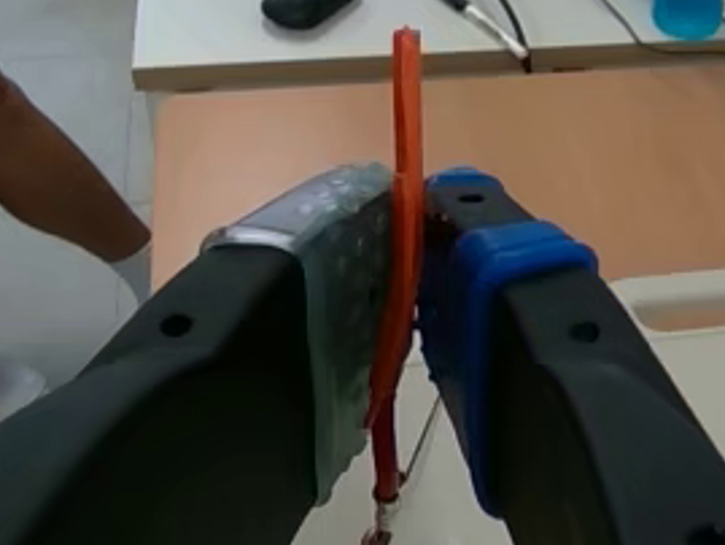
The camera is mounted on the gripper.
| estimated depth of the point at (30, 152) | 1.330 m |
| estimated depth of the point at (68, 503) | 0.073 m |
| estimated depth of the point at (106, 524) | 0.077 m |
| estimated depth of the point at (146, 513) | 0.082 m |
| estimated depth of the point at (658, 435) | 0.076 m |
